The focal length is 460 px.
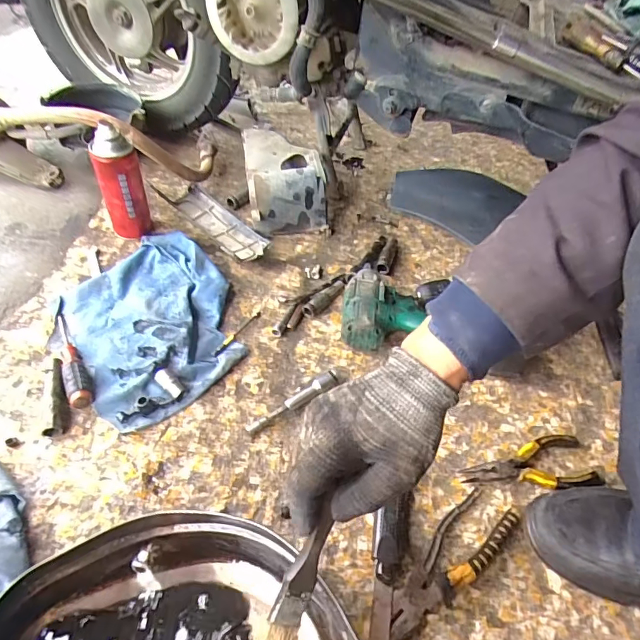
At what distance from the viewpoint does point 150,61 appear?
0.842 metres

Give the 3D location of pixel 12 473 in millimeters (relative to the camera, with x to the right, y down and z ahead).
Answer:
(-321, 161, 478)

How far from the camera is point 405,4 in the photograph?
47.4 centimetres

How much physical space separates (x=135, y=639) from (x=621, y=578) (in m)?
0.437

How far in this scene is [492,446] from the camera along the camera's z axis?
55.0cm

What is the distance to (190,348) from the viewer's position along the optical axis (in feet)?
1.907

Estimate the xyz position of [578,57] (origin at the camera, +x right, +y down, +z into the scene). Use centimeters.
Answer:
(31.3, -31.8, 55.5)

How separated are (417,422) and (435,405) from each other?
0.017 metres

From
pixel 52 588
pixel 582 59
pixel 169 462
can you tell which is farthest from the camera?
pixel 582 59

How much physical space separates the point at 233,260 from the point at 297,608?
19.73 inches

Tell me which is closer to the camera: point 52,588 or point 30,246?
point 52,588

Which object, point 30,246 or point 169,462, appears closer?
point 169,462

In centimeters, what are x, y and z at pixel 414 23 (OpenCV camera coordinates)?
(10.6, -33.4, 51.5)

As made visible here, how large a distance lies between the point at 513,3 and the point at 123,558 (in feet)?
3.141

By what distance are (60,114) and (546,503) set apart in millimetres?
827

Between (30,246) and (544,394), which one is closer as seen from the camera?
(544,394)

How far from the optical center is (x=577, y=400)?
607mm

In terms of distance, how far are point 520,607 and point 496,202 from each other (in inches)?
24.42

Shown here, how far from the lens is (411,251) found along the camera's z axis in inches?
30.72

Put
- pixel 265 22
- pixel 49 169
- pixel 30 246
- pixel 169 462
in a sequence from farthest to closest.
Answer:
pixel 49 169 > pixel 30 246 > pixel 265 22 > pixel 169 462

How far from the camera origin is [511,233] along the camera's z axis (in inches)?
12.26

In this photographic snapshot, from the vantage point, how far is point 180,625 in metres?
0.395

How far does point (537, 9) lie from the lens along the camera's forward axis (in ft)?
2.291
